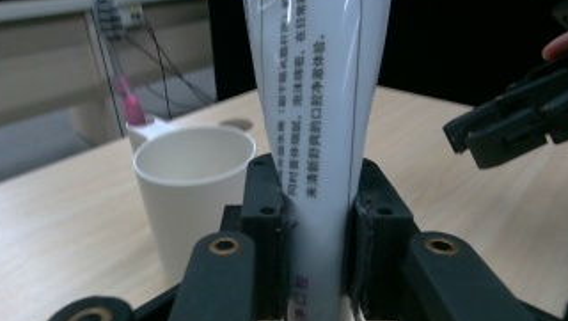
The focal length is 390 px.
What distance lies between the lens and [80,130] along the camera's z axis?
5.865 feet

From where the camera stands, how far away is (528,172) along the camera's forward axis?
39.0 centimetres

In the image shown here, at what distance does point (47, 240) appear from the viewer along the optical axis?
306 millimetres

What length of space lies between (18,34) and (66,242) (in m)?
1.024

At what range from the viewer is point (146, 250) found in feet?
0.970

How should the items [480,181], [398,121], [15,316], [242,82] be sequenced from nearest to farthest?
[15,316]
[480,181]
[398,121]
[242,82]

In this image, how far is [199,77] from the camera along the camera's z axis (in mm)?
1559

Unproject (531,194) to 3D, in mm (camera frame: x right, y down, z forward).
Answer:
(229, 31, 359)

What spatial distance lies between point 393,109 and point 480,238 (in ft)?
0.922

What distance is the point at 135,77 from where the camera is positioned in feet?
4.442

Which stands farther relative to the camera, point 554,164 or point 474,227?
point 554,164

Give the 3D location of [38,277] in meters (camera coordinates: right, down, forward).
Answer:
(-0.177, 0.084, 0.272)

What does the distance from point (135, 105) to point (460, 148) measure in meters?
0.236

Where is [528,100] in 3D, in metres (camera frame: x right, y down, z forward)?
(0.172, -0.043, 0.272)

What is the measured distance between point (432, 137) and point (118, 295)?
1.239 ft

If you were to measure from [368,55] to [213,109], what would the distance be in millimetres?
511

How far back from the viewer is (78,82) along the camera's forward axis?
1.227m

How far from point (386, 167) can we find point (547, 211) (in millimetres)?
145

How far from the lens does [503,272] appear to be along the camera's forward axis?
27.3cm

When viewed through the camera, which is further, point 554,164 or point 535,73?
point 554,164

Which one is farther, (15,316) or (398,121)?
(398,121)

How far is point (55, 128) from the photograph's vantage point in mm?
1948

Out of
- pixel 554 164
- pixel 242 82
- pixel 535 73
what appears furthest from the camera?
pixel 242 82
